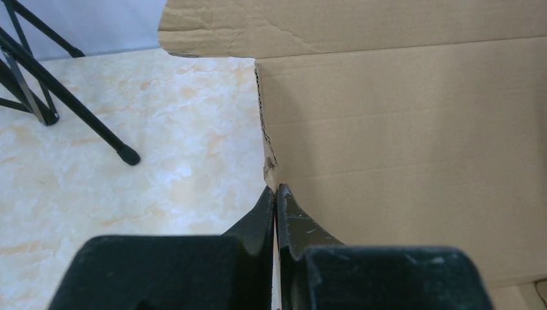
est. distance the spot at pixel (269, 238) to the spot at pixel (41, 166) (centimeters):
41
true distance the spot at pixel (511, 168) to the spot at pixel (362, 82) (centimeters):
13
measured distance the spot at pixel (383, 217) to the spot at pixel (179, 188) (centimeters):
24
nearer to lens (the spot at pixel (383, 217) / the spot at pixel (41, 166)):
spot at pixel (383, 217)
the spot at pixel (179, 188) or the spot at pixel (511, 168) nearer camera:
spot at pixel (511, 168)
